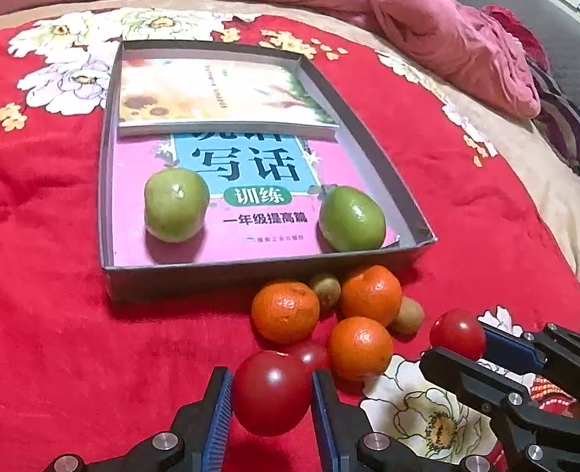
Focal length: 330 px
Prompt: Between the point at x=56, y=48 and the point at x=426, y=56, how far is it? (in cm) Tell me briefly.
Response: About 70.9 cm apart.

Prompt: Between the point at x=69, y=310 and the point at x=464, y=200, how far is it? (in cm) Tell me briefly.
Response: About 39.9 cm apart.

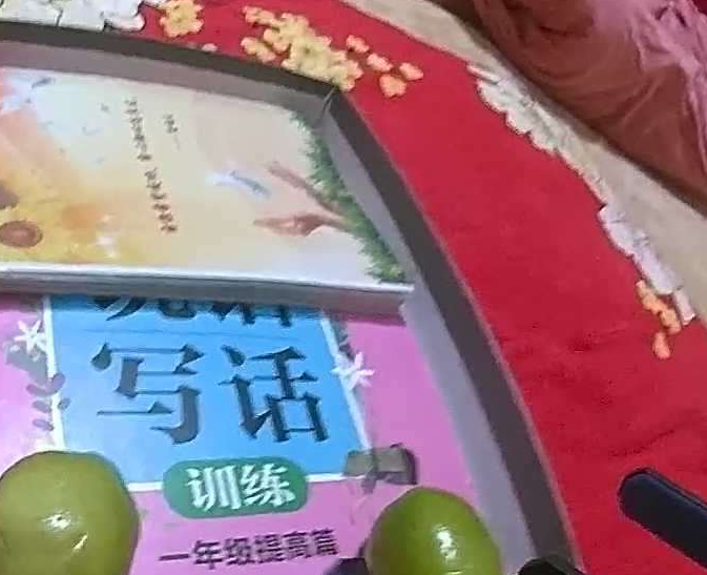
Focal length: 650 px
Prompt: Between the point at x=361, y=385 and the point at x=141, y=409, how far is it? (in cm) Tell me briefly.
Response: About 9.5 cm apart.

Prompt: Between the point at x=347, y=355 and the point at x=398, y=6, how far is it? (in cm) Tell me briefly.
Response: About 52.8 cm apart.

